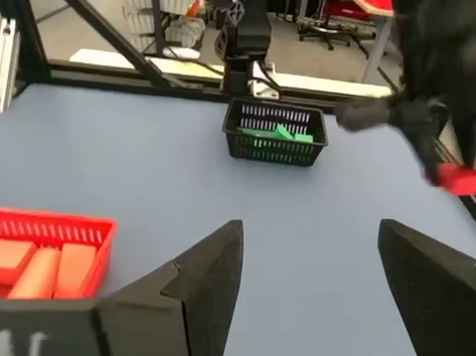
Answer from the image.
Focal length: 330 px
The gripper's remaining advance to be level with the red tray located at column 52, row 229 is 16 cm.
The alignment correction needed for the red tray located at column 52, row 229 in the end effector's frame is 21 cm left and 9 cm down.
